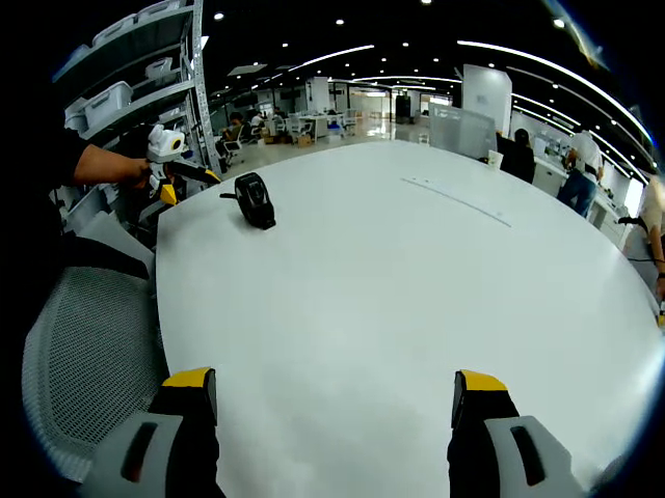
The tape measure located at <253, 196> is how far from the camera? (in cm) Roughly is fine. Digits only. 34
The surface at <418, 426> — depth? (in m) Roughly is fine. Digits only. 0.13
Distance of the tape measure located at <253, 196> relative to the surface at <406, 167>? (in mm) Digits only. 439
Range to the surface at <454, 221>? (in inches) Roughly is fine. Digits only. 13
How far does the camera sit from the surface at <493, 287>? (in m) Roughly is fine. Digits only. 0.23
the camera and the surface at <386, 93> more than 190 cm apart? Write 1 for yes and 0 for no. 1
